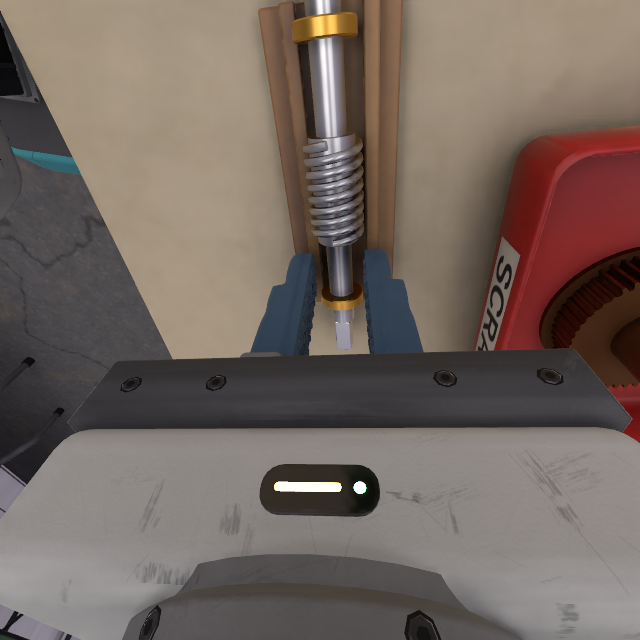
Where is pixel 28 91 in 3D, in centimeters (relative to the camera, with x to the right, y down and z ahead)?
(-47.1, -36.9, 53.4)

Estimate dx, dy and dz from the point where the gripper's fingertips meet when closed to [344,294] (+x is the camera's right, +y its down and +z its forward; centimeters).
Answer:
(0.3, 1.2, 0.1)

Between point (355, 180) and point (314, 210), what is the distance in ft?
0.066

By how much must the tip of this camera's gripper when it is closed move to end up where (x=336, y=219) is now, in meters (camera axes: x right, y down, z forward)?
(-0.003, -0.016, -0.027)

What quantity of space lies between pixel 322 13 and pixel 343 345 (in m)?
0.138

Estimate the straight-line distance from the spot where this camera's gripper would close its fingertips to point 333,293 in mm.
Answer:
12

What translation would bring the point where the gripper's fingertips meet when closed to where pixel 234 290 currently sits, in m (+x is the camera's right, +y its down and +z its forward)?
(-0.059, 0.007, 0.031)

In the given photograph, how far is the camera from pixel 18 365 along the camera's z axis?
1369 millimetres

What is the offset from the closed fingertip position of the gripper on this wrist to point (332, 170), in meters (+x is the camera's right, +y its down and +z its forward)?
(-0.005, -0.031, -0.038)

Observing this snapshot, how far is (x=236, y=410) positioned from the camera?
0.224ft

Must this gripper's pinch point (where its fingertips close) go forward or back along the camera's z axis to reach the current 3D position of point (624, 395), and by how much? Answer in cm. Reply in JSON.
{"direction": "forward", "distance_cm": 5.6}

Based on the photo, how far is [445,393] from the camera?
2.63 inches

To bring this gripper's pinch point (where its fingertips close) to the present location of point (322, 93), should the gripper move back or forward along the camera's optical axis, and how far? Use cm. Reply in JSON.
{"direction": "back", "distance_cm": 4.7}

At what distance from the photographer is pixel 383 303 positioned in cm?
11.6

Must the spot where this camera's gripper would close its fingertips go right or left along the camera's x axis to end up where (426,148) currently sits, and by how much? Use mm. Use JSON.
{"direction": "right", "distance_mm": 36}

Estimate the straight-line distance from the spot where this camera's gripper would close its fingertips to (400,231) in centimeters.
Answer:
3.7

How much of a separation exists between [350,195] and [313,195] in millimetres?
16

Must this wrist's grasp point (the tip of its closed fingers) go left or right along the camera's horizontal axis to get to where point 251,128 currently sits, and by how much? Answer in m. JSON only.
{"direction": "left", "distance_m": 0.039}

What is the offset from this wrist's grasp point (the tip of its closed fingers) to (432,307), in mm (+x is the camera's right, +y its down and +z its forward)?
(55, 17, 29)

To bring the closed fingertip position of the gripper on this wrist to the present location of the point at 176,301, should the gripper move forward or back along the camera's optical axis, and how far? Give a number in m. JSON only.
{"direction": "forward", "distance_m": 0.038}
